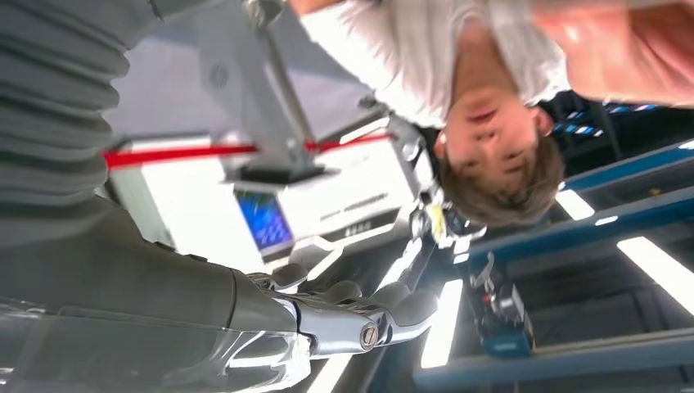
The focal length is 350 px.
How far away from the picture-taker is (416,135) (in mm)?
1718
